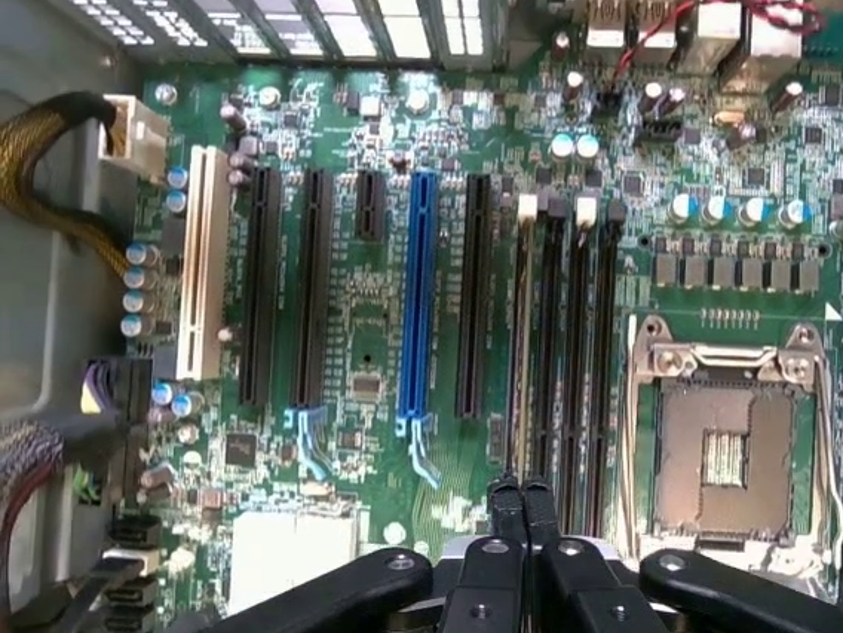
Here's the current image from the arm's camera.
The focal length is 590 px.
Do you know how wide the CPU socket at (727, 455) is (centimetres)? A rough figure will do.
5 cm

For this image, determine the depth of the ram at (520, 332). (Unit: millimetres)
217 mm

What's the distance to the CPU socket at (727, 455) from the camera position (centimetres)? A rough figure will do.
21 cm

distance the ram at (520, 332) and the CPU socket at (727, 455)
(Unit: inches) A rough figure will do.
4 in

